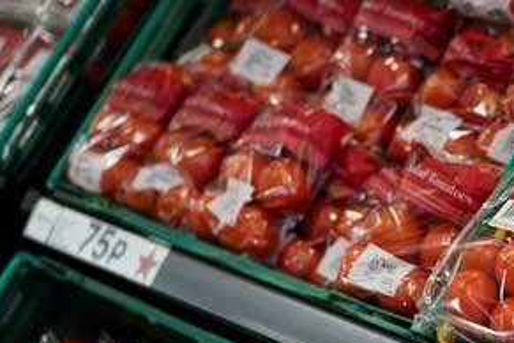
Tell me the distance from the viewpoint to the spot at (400, 225). [m] No need to be exact. Answer in JSON.
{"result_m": 1.6}
Tell me the distance from the viewpoint to the spot at (297, 126). [m] No need to be exact. Answer in JSON.
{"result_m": 1.7}
Range to the white price tag near (96, 243)? [m] No need to be exact. Answer in JSON.
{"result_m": 1.8}
What is the distance between the camera and the spot at (451, 317)? [m] No need to be exact. Answer in JSON.
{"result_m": 1.5}
Please determine how far apart the spot at (297, 126) and the white price tag near (96, 243) are. [m] No need to be exact. Answer in JSON.
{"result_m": 0.2}
I'd like to know the distance between the spot at (451, 317) and the spot at (211, 280). [m] No need to be exact. Answer in JSON.
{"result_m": 0.3}
